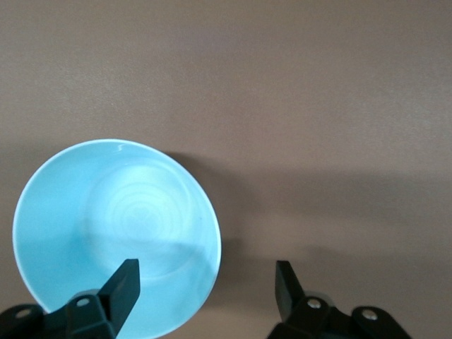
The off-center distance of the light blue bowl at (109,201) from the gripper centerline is 0.073 m to the left.
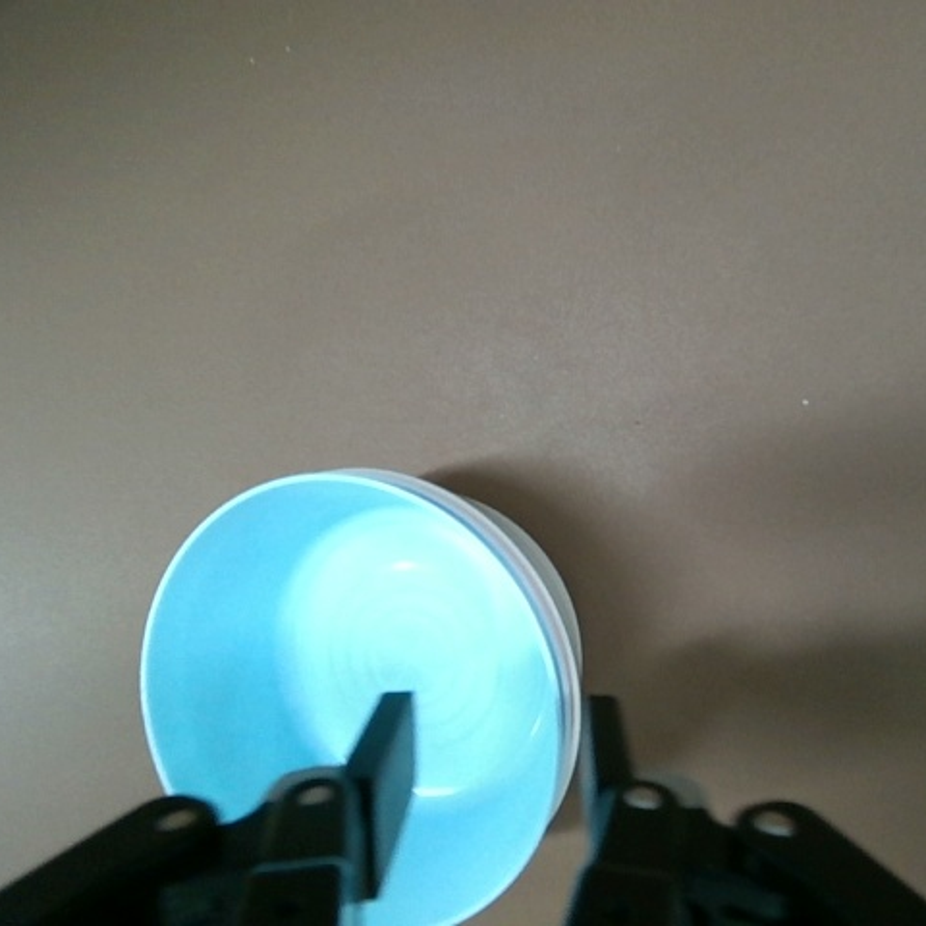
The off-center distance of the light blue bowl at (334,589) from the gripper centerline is 0.056 m to the left.
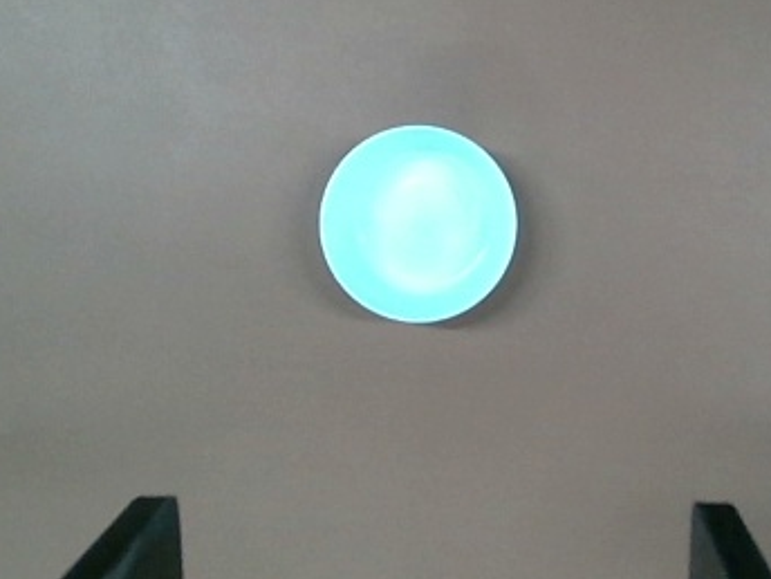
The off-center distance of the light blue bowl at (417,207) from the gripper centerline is 0.039 m to the left.
